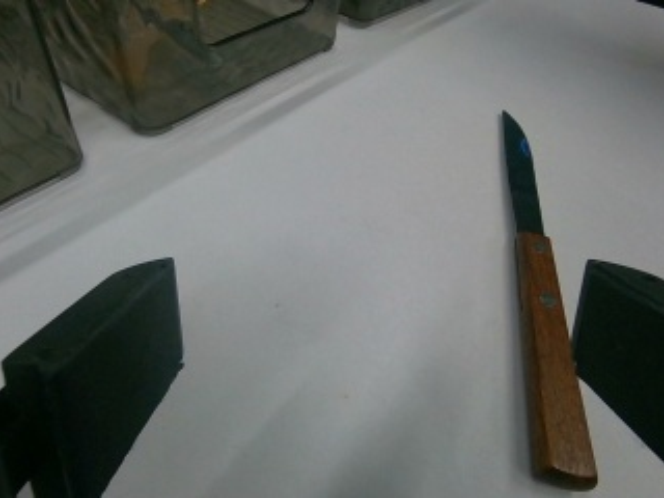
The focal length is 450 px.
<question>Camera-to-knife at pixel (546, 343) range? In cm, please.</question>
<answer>around 15.0 cm</answer>
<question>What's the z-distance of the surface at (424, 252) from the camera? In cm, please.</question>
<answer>around 18.4 cm</answer>
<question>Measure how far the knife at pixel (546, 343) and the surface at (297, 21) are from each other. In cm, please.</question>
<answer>around 20.7 cm</answer>
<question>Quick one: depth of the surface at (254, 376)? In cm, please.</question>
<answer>around 14.0 cm</answer>
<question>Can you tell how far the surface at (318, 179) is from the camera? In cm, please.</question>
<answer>around 20.5 cm</answer>
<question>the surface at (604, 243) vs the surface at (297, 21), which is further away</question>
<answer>the surface at (297, 21)</answer>
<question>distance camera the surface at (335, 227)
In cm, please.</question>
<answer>around 18.7 cm</answer>
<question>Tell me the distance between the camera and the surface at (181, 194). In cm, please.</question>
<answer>around 18.8 cm</answer>
